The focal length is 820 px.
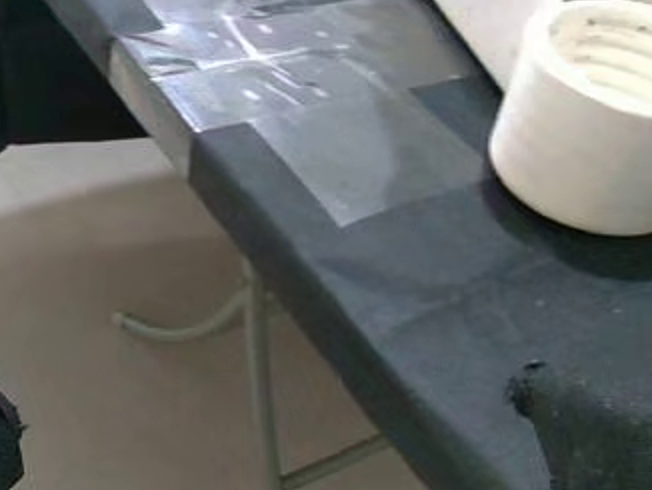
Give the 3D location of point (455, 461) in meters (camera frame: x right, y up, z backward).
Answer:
(0.027, -0.046, -0.173)

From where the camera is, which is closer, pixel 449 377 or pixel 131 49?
pixel 449 377

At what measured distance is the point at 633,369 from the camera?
201 millimetres

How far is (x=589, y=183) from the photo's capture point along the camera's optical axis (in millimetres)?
229

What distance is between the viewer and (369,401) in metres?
0.193

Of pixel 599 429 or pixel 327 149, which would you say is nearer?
pixel 599 429

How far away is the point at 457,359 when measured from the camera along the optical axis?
19.4 cm

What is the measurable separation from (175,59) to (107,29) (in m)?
0.033

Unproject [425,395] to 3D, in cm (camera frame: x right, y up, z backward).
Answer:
(2.2, -3.4, -18.4)

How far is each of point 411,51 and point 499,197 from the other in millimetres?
78

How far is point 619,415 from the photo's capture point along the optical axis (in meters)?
0.087

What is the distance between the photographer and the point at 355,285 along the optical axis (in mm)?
207

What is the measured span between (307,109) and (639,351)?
121 mm

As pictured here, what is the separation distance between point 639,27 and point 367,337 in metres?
0.130

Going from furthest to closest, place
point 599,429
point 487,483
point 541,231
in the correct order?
point 541,231 > point 487,483 > point 599,429

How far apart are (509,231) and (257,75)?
3.88 inches

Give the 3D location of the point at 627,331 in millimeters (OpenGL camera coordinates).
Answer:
(74, -22, -210)

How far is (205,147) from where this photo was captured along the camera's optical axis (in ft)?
0.795

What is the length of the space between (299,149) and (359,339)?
0.074 meters

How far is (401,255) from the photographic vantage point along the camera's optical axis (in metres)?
0.218

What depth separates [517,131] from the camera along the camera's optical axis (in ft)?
0.787

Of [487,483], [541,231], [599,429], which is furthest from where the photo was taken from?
[541,231]

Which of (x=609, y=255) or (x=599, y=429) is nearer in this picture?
(x=599, y=429)
